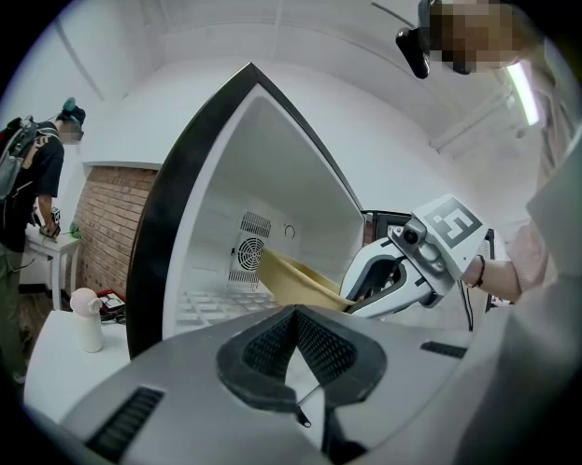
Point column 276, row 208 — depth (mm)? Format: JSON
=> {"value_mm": 391}
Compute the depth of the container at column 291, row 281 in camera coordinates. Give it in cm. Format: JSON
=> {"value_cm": 16.2}
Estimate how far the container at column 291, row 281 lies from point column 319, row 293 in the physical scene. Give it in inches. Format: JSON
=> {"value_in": 1.4}
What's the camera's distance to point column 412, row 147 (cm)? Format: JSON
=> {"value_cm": 95.4}
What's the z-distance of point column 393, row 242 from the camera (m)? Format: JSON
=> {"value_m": 0.163}
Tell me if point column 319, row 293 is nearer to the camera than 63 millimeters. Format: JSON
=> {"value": false}
